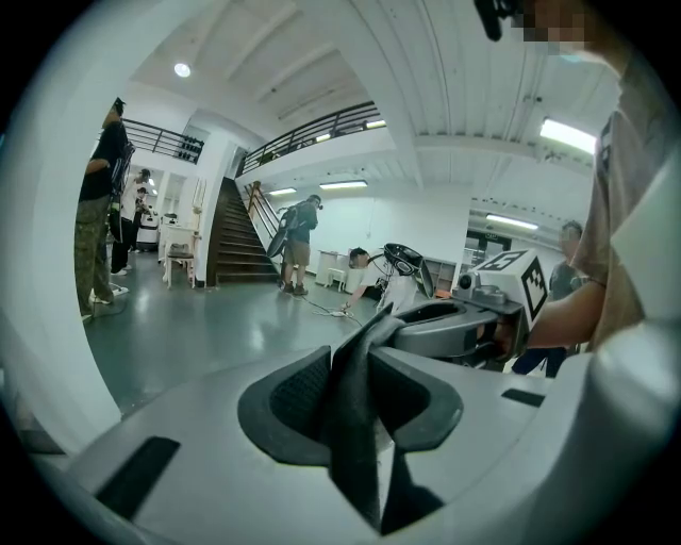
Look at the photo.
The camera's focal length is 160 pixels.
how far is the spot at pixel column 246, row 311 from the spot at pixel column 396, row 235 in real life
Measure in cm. About 287.1 centimeters.
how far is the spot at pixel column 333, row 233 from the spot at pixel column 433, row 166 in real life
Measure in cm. About 256.0 centimeters.
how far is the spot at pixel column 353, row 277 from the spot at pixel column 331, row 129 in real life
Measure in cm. About 330.7 centimeters.
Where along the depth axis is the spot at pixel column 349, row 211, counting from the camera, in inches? About 144.3 inches.
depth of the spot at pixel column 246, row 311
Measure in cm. About 148.7 centimeters.
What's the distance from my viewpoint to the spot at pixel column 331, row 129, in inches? About 112.3 inches.
